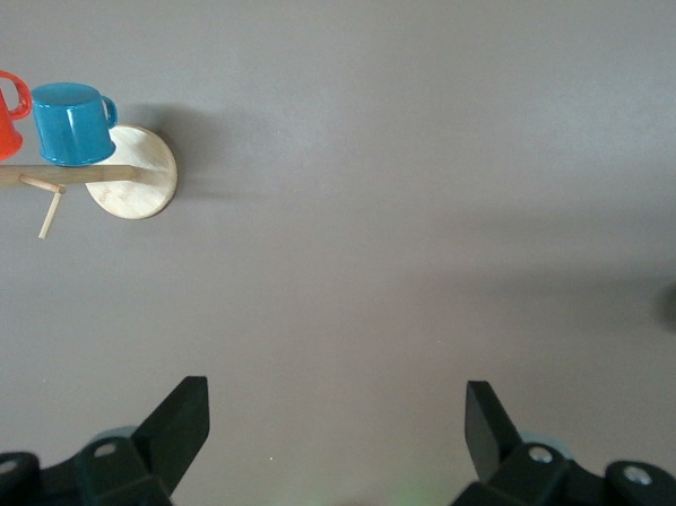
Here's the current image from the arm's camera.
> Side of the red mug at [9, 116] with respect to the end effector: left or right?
left
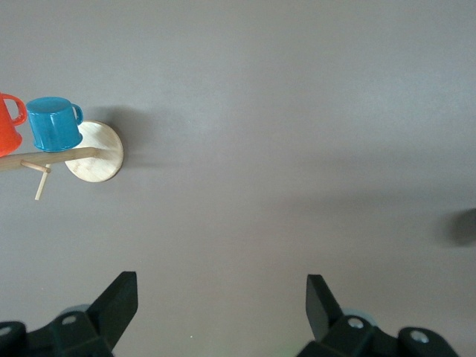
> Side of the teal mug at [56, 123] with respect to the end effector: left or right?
left
